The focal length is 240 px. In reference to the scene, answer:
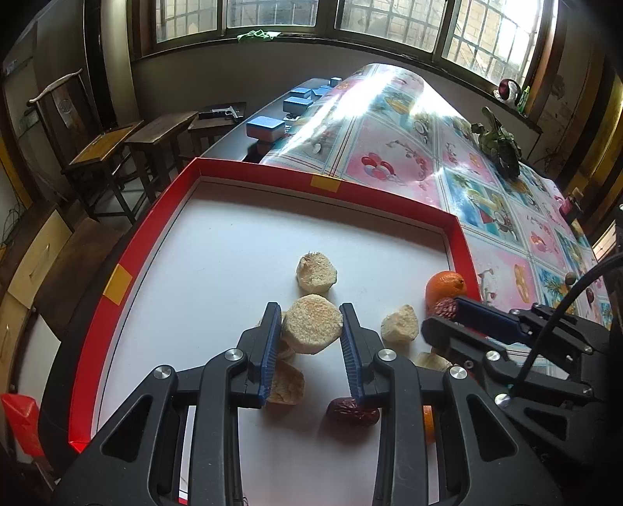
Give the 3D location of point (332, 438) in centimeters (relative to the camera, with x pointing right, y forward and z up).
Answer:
(1.4, 11.1, -10.9)

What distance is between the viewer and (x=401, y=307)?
15.5cm

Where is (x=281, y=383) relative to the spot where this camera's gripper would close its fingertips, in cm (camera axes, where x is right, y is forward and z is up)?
(-1.5, -1.1, -3.7)

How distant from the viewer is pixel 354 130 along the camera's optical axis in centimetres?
28.3

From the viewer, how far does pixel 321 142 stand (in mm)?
263

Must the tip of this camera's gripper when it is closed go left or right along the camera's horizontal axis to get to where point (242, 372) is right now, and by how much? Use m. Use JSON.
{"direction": "left", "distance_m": 0.023}

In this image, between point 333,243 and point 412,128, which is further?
point 412,128

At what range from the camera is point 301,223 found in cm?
20.2

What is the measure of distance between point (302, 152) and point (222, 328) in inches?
7.94

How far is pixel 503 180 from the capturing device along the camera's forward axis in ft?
1.170

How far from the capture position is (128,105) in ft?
3.426

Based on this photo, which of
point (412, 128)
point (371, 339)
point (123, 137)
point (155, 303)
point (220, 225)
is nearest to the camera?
point (371, 339)

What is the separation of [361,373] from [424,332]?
72 millimetres

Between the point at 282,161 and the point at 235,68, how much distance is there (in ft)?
4.293

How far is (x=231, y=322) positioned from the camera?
0.482ft

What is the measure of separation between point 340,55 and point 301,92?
88.7cm

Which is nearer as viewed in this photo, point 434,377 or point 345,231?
point 434,377

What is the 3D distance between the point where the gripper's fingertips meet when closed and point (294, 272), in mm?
50

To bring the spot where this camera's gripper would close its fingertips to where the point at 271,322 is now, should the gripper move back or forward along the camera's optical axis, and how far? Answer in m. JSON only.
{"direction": "back", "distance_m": 0.029}

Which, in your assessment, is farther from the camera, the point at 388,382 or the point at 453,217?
the point at 453,217

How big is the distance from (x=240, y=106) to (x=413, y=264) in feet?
4.143

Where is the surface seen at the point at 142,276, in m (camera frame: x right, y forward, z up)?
(-0.128, 0.152, -0.017)

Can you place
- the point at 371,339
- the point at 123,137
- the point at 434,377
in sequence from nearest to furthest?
1. the point at 434,377
2. the point at 371,339
3. the point at 123,137

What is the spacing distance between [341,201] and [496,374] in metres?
0.186

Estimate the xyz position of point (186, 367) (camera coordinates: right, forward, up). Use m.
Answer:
(-0.077, 0.125, -0.071)

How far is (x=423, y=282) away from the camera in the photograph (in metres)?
0.184

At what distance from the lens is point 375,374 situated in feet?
0.246
